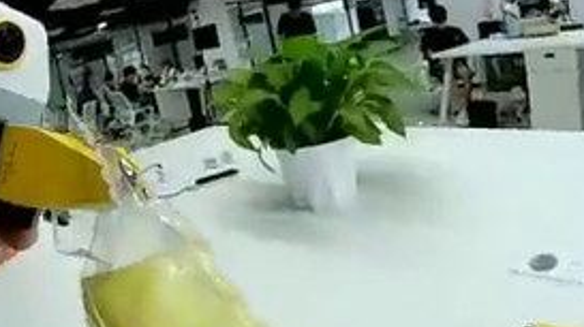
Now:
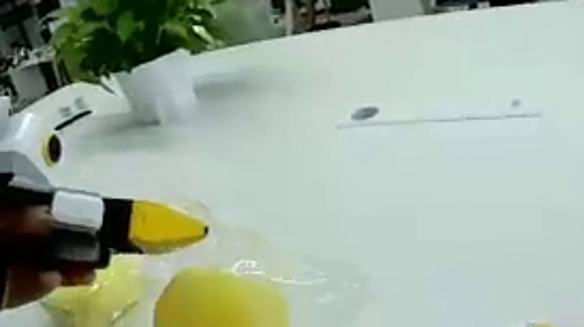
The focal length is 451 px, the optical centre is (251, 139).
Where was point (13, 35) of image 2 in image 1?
[165, 53]
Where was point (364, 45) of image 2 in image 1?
[540, 162]
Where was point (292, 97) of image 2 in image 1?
[463, 216]
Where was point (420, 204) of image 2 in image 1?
out of view
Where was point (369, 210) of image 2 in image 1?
out of view
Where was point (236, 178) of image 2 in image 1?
[396, 317]
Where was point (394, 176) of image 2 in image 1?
out of view
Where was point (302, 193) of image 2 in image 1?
out of view
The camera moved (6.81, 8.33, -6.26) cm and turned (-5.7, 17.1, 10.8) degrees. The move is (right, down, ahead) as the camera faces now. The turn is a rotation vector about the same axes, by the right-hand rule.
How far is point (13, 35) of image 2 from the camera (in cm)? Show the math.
Same point in image 1: (165, 53)
Lens distortion: too large to triangulate
Depth ≈ 550.9 cm
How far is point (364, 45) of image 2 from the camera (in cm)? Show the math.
Same point in image 1: (540, 162)
Lens distortion: too large to triangulate
Depth ≈ 95.5 cm
